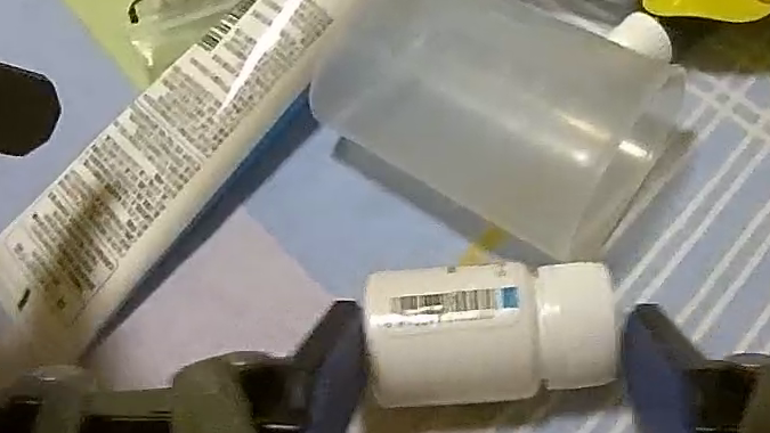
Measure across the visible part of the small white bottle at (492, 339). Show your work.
True span ≈ 2.3 cm
Opposite edges: (486, 264), (497, 400)
Span in pixels = √((497 − 486)² + (400 − 264)²) = 136 px
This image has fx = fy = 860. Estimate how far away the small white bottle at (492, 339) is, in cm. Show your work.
Depth = focal length × true span ÷ span in pixels = 860 × 2.3 ÷ 136 = 14.5 cm
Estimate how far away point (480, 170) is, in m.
0.178
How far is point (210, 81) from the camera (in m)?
0.195
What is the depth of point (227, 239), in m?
0.191
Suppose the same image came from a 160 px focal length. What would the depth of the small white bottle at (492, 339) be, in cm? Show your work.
Depth = focal length × true span ÷ span in pixels = 160 × 2.3 ÷ 136 = 2.7 cm
